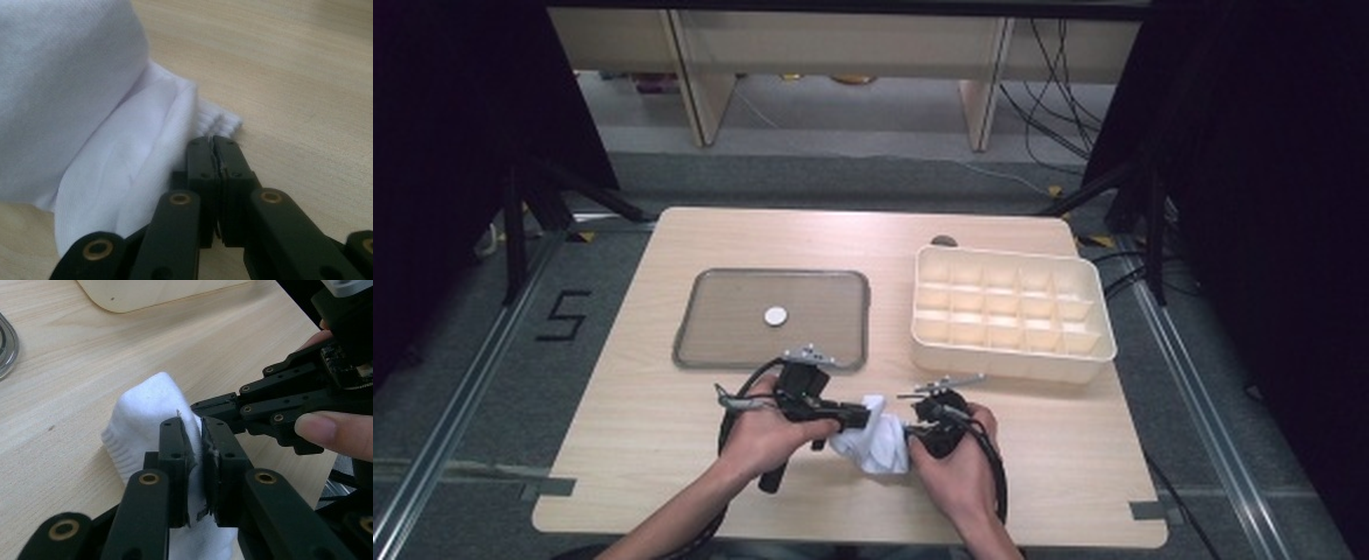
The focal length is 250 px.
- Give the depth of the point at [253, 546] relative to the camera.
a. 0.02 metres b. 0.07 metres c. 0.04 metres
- b
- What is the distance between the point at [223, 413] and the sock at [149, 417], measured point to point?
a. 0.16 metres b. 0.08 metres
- b
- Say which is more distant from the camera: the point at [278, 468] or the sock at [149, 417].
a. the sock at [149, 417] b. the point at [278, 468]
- b
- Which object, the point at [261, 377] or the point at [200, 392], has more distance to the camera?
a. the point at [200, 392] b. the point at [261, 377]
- b
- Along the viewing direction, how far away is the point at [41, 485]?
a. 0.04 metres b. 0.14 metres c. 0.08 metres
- b
